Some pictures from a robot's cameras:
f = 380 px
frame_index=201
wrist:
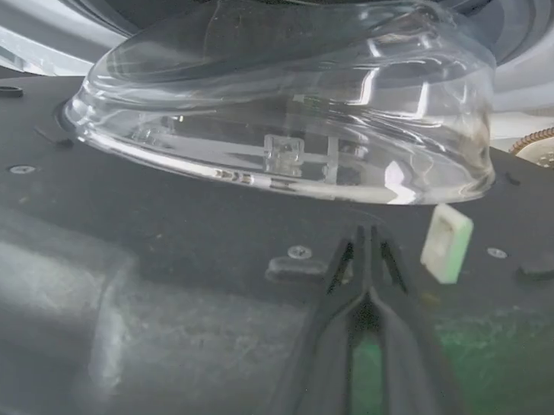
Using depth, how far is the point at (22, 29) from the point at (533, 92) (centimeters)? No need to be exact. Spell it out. forty-four centimetres
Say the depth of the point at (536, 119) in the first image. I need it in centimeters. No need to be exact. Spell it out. thirty-nine centimetres
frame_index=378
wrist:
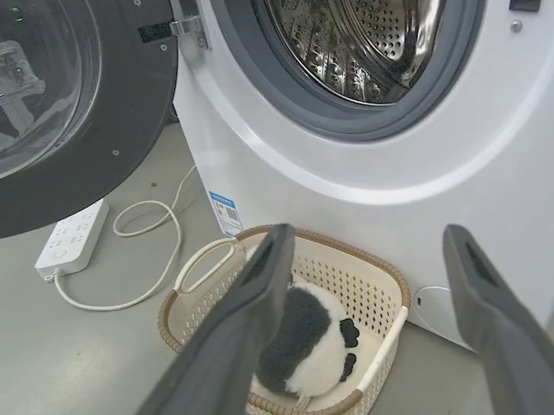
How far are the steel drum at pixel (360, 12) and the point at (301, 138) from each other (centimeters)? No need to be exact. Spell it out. thirty-three centimetres
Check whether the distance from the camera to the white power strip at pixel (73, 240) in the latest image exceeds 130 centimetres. no
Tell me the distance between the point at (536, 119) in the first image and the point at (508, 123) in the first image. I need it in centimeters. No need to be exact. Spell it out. six centimetres
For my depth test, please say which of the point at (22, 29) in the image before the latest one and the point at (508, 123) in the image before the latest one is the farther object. the point at (508, 123) in the image before the latest one
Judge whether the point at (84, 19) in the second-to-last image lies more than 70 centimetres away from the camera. no
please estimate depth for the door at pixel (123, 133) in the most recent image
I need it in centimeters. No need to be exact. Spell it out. fifty-four centimetres
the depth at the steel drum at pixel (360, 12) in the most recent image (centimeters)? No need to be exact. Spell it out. sixty-seven centimetres
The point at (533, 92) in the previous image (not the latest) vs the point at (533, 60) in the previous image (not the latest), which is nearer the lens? the point at (533, 60) in the previous image (not the latest)
